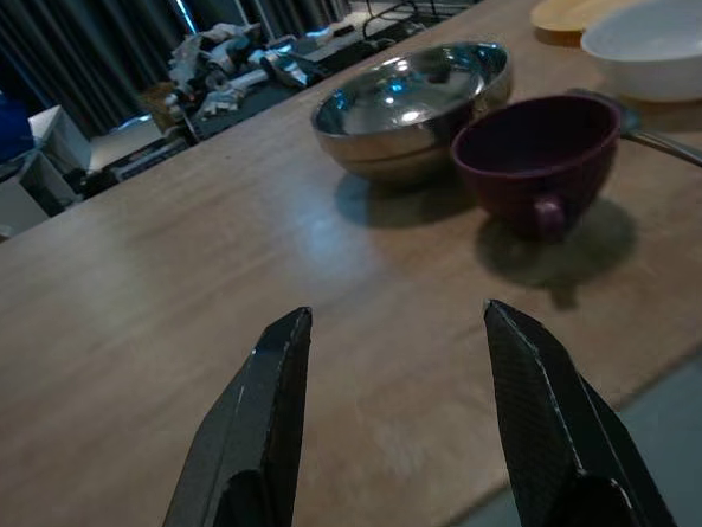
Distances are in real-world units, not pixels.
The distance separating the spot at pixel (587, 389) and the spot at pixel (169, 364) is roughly 297 mm.
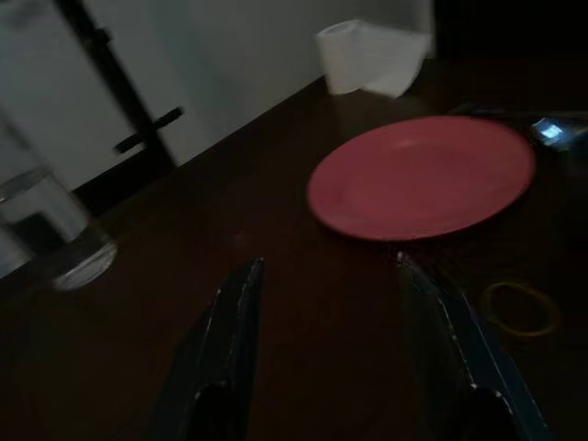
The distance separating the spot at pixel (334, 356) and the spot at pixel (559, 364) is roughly 126 mm.
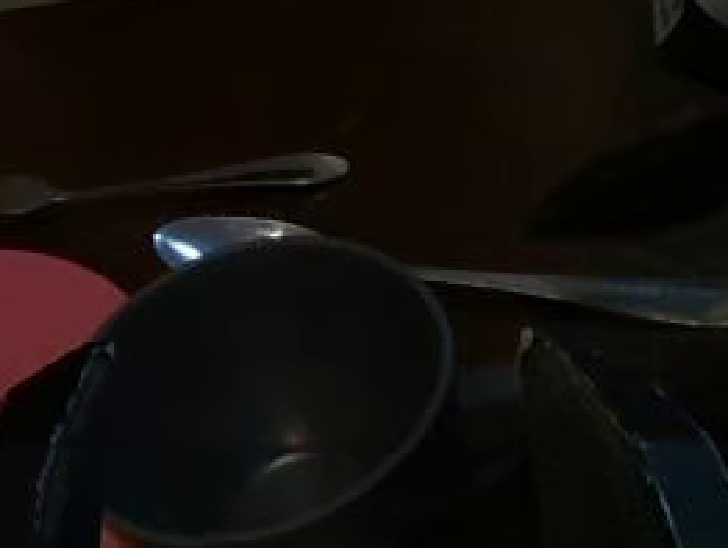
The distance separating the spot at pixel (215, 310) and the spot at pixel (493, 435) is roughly 81 mm.
